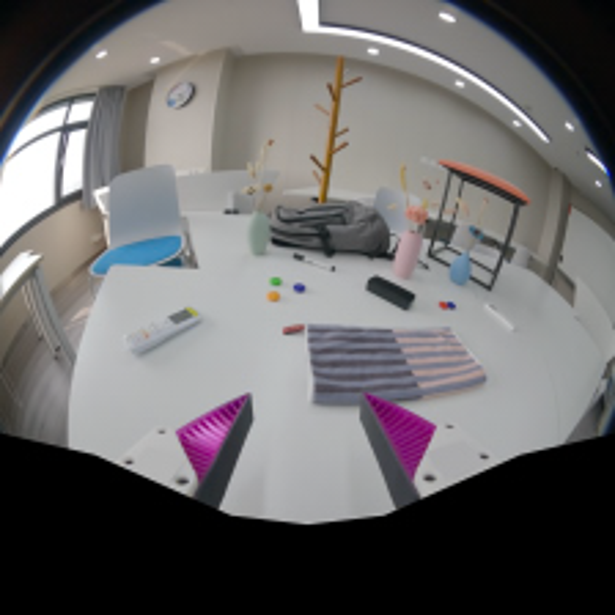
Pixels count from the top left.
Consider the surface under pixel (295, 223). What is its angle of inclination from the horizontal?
Roughly 37°
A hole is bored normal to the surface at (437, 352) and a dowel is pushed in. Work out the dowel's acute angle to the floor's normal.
Roughly 3°
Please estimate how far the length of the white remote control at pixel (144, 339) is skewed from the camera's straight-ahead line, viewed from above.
Roughly 32°
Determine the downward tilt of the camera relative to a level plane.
Roughly 34°
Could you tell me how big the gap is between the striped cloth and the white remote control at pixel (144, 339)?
Roughly 21.3 cm
